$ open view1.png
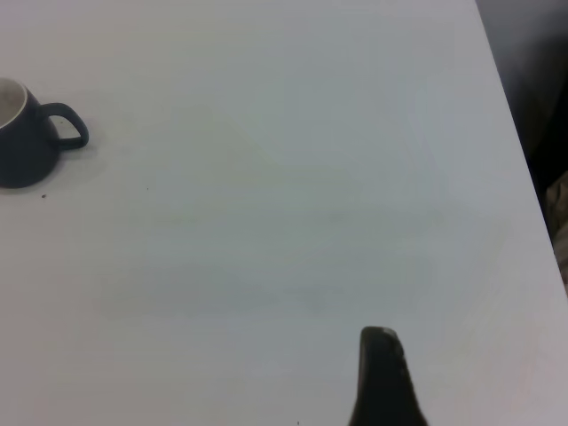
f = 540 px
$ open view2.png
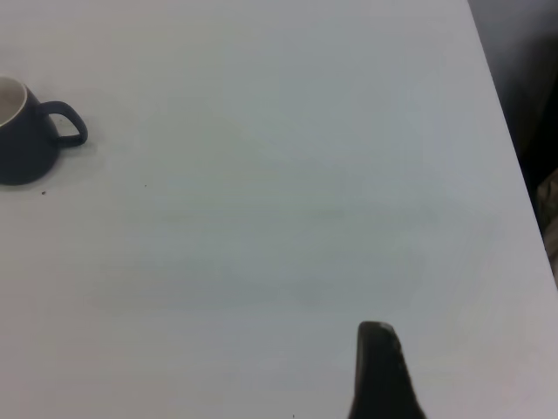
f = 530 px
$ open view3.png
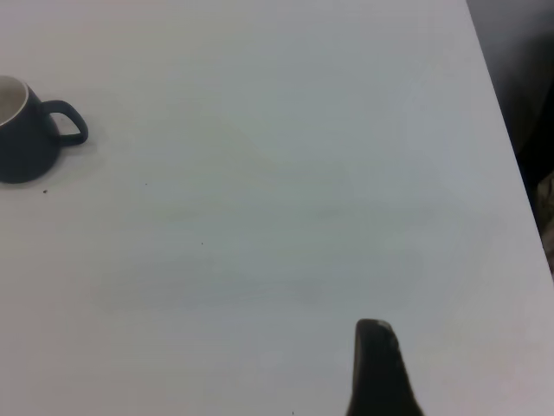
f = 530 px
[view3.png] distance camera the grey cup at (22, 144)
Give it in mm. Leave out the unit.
540
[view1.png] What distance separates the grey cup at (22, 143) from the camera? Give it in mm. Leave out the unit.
537
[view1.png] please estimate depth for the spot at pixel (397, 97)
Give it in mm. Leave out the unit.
638
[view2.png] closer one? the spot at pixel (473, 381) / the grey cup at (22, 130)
spot at pixel (473, 381)
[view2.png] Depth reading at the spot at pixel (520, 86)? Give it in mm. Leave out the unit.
936
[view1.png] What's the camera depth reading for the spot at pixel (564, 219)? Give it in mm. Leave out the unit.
820
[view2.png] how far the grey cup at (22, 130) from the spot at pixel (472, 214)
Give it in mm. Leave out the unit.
461
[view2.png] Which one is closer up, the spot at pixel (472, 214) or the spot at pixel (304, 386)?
spot at pixel (304, 386)
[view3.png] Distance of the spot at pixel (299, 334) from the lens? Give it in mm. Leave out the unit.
482
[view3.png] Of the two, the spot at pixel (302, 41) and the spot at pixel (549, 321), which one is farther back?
spot at pixel (302, 41)
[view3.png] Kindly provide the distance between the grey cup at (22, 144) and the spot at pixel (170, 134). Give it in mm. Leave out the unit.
154
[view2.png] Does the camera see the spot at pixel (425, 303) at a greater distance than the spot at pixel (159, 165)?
No
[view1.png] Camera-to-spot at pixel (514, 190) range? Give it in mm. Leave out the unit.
565
